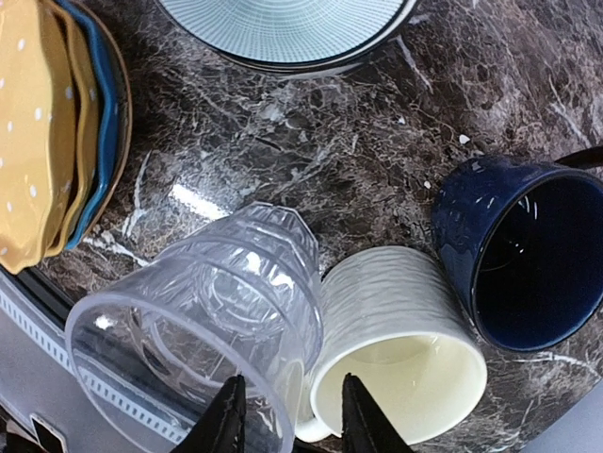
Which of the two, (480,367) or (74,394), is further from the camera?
(74,394)

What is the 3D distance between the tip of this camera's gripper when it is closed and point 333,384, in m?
0.070

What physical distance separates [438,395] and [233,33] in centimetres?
20.1

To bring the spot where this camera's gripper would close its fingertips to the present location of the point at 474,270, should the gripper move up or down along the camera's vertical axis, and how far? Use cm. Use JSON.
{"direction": "up", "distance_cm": 3.5}

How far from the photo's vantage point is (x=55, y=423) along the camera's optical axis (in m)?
0.376

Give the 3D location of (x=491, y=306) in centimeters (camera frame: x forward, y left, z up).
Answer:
(14.4, -10.4, -4.1)

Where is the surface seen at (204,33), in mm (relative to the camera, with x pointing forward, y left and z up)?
(104, 33, 73)

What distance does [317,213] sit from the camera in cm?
20.2

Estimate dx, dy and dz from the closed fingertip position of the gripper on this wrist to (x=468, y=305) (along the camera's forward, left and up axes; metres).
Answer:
(0.024, -0.073, 0.020)

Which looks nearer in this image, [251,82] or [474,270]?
[474,270]

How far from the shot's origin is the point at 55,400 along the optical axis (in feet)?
1.138

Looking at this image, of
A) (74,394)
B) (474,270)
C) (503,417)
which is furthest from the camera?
(74,394)

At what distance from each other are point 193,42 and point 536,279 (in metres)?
0.254

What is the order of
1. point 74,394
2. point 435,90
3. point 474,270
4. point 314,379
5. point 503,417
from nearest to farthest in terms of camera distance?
point 474,270
point 314,379
point 435,90
point 503,417
point 74,394

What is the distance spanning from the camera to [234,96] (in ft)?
0.610

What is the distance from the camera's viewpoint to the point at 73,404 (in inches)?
13.22

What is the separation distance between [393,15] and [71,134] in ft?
0.527

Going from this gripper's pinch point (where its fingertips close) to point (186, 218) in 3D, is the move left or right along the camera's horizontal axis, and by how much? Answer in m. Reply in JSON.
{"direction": "left", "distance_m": 0.075}

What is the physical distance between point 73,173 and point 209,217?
9.5 cm

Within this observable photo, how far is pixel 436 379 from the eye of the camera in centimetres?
16.2

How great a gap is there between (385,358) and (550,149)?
189 millimetres

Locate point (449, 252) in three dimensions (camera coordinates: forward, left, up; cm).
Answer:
(14.2, -7.5, -1.2)

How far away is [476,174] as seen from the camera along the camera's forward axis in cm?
14.5

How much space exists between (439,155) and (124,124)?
0.632 feet

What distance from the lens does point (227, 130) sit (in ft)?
0.634

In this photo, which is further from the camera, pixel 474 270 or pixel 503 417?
pixel 503 417

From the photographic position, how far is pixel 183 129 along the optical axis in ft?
0.647
